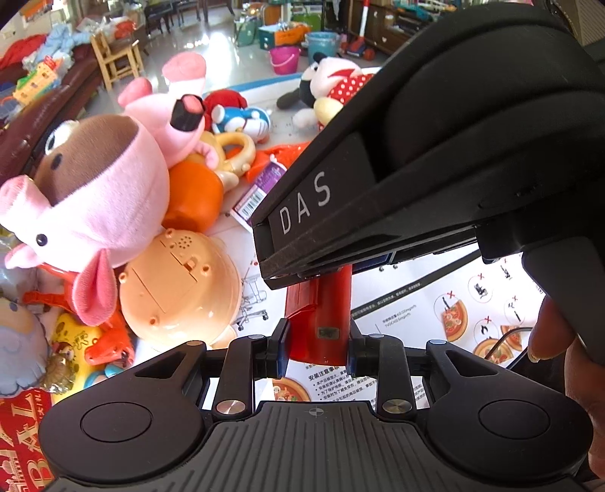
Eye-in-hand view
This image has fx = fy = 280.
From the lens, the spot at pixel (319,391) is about 22.0 cm away.
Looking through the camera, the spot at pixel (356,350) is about 10.1 cm away.
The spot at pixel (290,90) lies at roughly 43.7 cm from the camera.
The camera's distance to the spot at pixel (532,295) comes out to 25.6 cm.
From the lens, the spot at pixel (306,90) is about 41.8 cm away.
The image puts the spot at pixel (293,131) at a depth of 39.0 cm.
